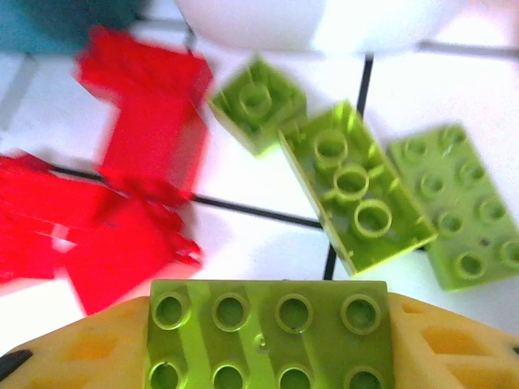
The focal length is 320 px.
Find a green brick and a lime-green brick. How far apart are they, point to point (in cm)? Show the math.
Green brick: at (474, 251), depth: about 11.7 cm
Lime-green brick: at (371, 219), depth: about 12.0 cm
Difference across the image: about 3.9 cm
Depth difference = 12.0 - 11.7 = 0.3 cm
Total distance = sqrt(difference across the image^2 + depth difference^2) = sqrt(3.9^2 + 0.3^2) = 3.9 cm
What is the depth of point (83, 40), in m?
0.171
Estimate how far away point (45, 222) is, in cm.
13.3
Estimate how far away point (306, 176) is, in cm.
13.1
